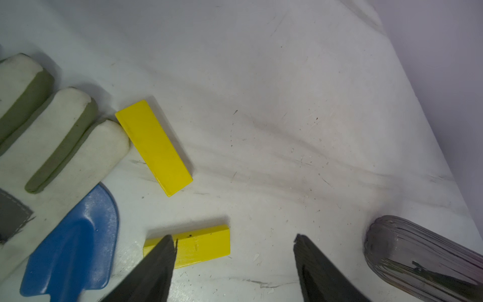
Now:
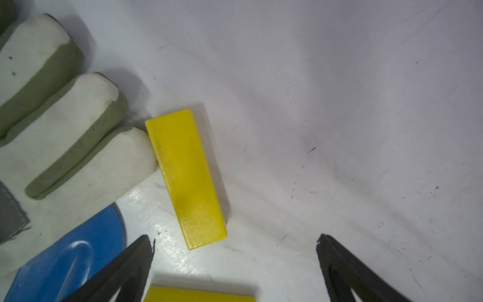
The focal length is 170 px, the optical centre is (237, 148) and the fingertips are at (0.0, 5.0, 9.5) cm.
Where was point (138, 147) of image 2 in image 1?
[113, 133]
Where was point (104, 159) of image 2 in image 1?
[88, 147]
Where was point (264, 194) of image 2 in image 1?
[212, 149]
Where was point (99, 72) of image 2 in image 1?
[72, 86]
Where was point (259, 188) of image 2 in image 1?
[208, 145]
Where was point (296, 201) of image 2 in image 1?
[235, 148]
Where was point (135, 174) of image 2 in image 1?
[115, 152]
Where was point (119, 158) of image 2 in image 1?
[100, 144]
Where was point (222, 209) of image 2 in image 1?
[186, 166]
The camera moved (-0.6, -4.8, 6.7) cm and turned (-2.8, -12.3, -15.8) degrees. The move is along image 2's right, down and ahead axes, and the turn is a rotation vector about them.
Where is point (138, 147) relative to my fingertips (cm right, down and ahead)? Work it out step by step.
Same point in image 1: (113, 133)
Lens distortion: small
Corrected for the turn = (113, 133) rotated by (2.8, 12.3, 15.8) degrees = (169, 102)
Disparity in y = 102 − 147 = -45 px
Pixels from centre = 102 − 148 = -46 px
Depth = (focal length × move down − pixels from centre × move ahead) ÷ disparity = (170 × (-4.8) − (-46) × 6.7) ÷ (-45) = (-816 − (-308.2)) ÷ (-45) = -507.8 ÷ (-45) = 11.3 cm
Right of the camera = (x − centre x) × depth ÷ focal length = (138 − 237) × 11.3 ÷ 170 = -6.6 cm
Down from the camera = (y − centre y) × depth ÷ focal length = (147 − 148) × 11.3 ÷ 170 = -0.1 cm
Offset = (right, down, depth) − fingertips = (-6.6, -0.1, 11.3) − (0.0, 5.0, 9.5) = (-6.6, -5.1, 1.8) cm
If I closed now, would that point be between the fingertips? no
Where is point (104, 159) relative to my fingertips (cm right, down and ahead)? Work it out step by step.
Same point in image 1: (88, 147)
Lens distortion: small
Corrected for the turn = (88, 147) rotated by (2.8, 12.3, 15.8) degrees = (148, 109)
Disparity in y = 109 − 159 = -50 px
Pixels from centre = 109 − 148 = -39 px
Depth = (focal length × move down − pixels from centre × move ahead) ÷ disparity = (170 × (-4.8) − (-39) × 6.7) ÷ (-50) = (-816 − (-261.3)) ÷ (-50) = -554.7 ÷ (-50) = 11.1 cm
Right of the camera = (x − centre x) × depth ÷ focal length = (104 − 237) × 11.1 ÷ 170 = -8.7 cm
Down from the camera = (y − centre y) × depth ÷ focal length = (159 − 148) × 11.1 ÷ 170 = 0.7 cm
Offset = (right, down, depth) − fingertips = (-8.7, 0.7, 11.1) − (0.0, 5.0, 9.5) = (-8.7, -4.3, 1.6) cm
If I closed now, would that point be between the fingertips? no
